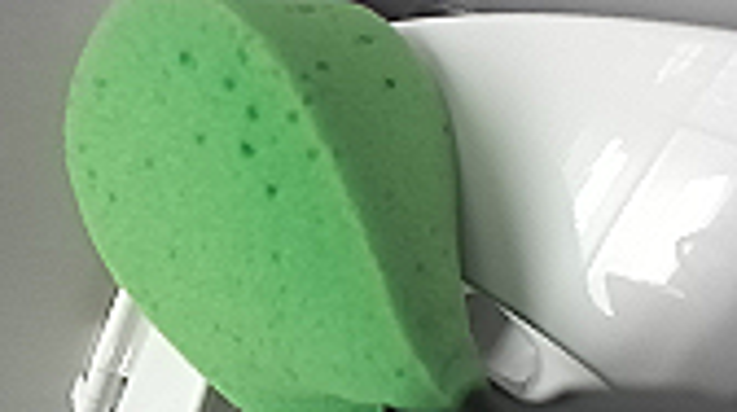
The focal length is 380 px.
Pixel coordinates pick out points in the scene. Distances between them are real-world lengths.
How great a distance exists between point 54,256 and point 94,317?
0.161 feet

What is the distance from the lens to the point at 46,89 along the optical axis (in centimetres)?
19.2

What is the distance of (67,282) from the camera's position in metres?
0.235

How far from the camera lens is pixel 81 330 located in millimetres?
248

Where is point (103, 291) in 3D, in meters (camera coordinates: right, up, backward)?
(-0.165, -0.053, -0.247)

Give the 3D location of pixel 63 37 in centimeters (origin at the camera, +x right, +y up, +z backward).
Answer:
(-14.4, 8.4, -18.5)

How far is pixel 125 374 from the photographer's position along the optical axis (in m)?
0.249

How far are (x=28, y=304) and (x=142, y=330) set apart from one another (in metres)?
0.065

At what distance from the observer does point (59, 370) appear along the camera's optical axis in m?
0.250

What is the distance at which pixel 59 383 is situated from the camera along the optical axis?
252 mm

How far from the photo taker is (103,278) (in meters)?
0.246

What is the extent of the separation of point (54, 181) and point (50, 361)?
12.3 centimetres

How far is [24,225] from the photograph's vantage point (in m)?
0.213

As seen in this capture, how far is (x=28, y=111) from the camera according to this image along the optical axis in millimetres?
193

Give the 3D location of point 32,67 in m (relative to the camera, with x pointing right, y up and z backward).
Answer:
(-0.159, 0.069, -0.186)

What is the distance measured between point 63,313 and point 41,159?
10.0 cm
